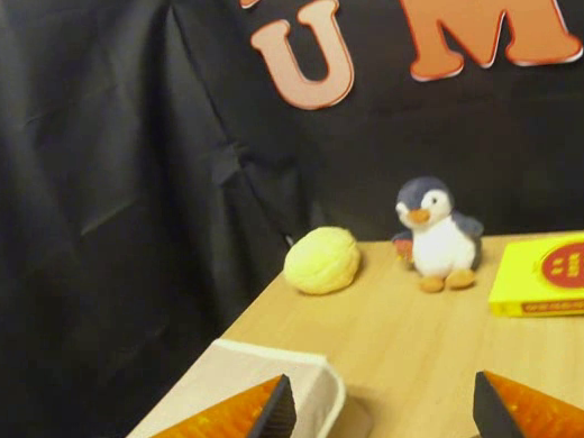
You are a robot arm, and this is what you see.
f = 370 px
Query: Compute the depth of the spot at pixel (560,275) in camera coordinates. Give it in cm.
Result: I'd say 45.2 cm.
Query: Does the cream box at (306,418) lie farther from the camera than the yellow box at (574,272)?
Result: no
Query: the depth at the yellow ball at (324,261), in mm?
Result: Roughly 762 mm from the viewpoint.
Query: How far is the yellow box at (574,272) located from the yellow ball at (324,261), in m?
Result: My estimate is 0.485 m.
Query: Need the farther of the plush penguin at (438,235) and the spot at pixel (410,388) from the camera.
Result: That would be the plush penguin at (438,235).
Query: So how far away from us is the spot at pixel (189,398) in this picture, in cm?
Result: I'd say 40.7 cm.
